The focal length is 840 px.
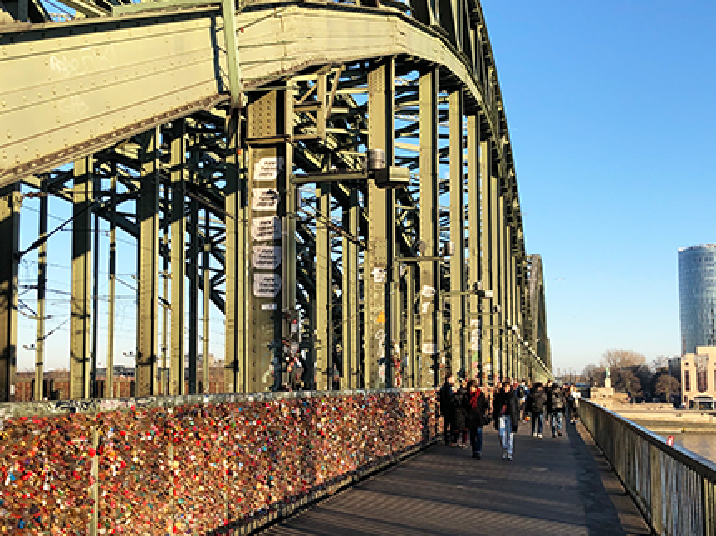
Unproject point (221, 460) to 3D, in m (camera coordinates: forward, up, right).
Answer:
(7.44, -1.75, -1.23)

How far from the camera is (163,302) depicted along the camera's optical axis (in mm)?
24991

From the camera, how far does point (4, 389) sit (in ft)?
43.5

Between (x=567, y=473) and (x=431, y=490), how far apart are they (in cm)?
341

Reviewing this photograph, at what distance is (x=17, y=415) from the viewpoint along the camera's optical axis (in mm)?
4657

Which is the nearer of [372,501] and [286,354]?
[372,501]

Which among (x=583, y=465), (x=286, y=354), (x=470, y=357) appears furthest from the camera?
(x=470, y=357)

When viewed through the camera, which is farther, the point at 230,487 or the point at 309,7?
the point at 309,7

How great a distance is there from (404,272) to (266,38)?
27.7m

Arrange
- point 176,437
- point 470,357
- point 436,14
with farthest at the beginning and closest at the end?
point 470,357 > point 436,14 > point 176,437

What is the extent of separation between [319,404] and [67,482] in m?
5.84

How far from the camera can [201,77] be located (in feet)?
20.8

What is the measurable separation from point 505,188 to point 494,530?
1482 inches

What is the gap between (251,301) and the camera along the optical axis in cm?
1275

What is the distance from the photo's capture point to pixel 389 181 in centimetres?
1436

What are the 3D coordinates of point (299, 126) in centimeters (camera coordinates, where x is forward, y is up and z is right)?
(2352, 392, -163)

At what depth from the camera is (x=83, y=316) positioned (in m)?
18.1

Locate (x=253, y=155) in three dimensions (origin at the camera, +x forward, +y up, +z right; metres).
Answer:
(13.02, 1.75, -1.63)

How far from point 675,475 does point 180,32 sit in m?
5.17

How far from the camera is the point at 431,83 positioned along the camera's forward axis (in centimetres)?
2345

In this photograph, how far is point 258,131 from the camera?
12985 millimetres

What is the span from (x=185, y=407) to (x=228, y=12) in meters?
3.16
